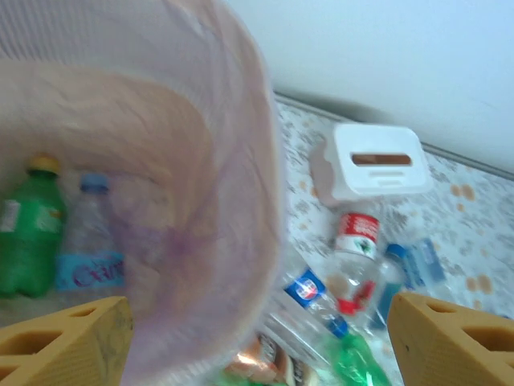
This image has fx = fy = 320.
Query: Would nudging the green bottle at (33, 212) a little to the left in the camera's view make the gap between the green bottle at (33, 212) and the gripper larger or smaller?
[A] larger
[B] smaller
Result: A
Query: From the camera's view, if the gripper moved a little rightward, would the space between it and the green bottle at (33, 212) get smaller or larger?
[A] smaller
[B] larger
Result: B
